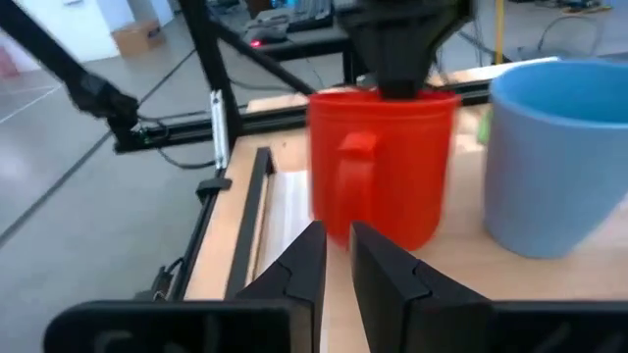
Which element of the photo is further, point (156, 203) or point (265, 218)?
point (156, 203)

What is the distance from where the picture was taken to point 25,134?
10.796 ft

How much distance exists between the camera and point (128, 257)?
170.3cm

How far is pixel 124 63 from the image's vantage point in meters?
4.74

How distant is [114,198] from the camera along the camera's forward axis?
217.1 centimetres

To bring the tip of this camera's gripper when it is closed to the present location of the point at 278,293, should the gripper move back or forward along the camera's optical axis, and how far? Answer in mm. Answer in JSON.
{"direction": "back", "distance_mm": 50}

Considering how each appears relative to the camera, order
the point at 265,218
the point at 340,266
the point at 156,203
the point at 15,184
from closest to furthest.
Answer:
the point at 340,266 < the point at 265,218 < the point at 156,203 < the point at 15,184

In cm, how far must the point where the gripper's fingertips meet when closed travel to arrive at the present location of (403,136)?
7.0

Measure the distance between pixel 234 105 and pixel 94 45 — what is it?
537.4cm

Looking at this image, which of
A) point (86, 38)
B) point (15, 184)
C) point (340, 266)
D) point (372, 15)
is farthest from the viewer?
point (86, 38)

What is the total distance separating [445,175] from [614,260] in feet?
0.40

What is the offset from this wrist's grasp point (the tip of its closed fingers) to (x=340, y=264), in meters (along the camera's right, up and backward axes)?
(0.010, -0.040, -0.109)

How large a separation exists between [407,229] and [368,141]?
59 mm

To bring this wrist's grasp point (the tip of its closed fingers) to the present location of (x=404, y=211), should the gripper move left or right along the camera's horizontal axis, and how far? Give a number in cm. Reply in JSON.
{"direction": "right", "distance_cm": 4.0}

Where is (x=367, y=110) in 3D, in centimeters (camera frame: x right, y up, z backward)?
(2.8, 3.4, -15.6)

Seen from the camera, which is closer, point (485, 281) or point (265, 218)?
point (485, 281)

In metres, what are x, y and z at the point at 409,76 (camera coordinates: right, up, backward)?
(0.063, 0.065, -0.201)

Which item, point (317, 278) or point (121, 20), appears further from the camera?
point (121, 20)

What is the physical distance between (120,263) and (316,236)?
193.9 cm

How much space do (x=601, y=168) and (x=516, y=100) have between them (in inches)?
2.47

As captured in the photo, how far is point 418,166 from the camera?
0.533 feet

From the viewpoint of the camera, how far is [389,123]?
6.09 inches

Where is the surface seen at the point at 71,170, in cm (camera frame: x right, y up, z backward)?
(-195.0, 6.9, -254.2)

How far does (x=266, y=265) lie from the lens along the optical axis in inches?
8.92

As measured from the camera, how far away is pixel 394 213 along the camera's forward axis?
17.1 centimetres

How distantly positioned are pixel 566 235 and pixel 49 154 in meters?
3.69

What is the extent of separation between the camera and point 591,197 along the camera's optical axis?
0.15 metres
